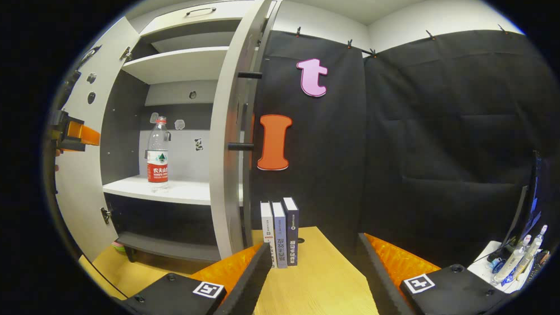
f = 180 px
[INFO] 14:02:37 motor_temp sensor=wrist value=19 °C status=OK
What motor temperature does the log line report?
The log line reports a motor temperature of 19 °C.
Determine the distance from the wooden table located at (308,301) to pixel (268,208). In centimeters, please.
39.5 cm
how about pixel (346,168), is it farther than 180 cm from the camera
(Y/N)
N
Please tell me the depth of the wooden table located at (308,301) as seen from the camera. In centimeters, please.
36.8 cm
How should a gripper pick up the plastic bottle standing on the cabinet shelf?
Grip it gently around the middle and keep it upright so that it isn't crushed or knocked over.
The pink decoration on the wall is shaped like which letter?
A lowercase letter t.
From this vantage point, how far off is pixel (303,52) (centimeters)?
98.8 cm
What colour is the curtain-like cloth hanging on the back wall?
The hanging cloth is black.
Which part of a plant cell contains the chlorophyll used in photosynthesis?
The chloroplast
